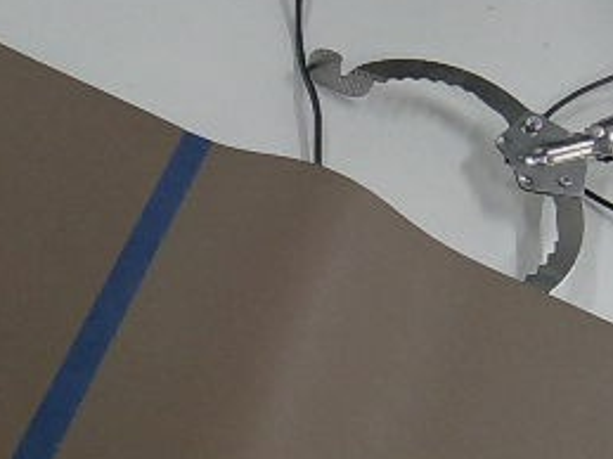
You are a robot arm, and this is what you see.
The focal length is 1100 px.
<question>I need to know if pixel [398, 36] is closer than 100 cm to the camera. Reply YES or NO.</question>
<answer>YES</answer>
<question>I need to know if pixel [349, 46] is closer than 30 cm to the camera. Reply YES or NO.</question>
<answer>NO</answer>
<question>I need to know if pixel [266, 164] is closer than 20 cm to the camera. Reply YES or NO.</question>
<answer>NO</answer>
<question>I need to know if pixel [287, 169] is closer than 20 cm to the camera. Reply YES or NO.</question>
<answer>NO</answer>
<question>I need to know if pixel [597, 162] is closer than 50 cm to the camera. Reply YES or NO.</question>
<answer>NO</answer>
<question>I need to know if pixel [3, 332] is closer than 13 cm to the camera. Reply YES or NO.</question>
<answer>NO</answer>
